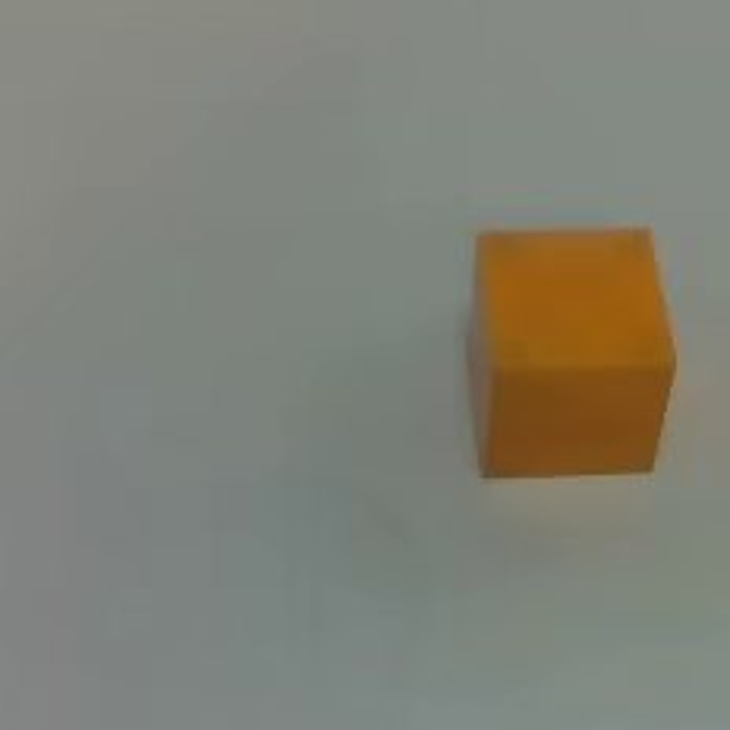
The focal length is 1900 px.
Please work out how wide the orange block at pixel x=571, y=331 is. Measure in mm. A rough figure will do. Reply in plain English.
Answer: Around 41 mm, I'd say.
